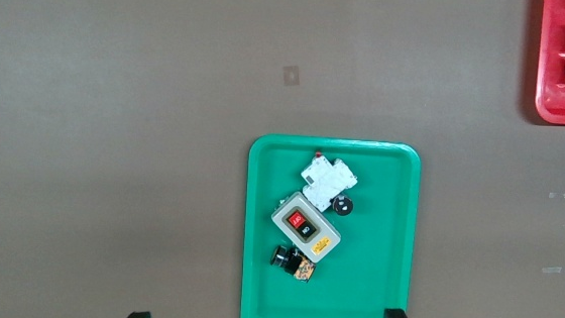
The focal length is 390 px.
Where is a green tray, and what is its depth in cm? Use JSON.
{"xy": [362, 279], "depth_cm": 64.3}
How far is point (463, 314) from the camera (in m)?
0.66
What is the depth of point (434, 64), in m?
0.61
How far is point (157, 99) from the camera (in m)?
0.61
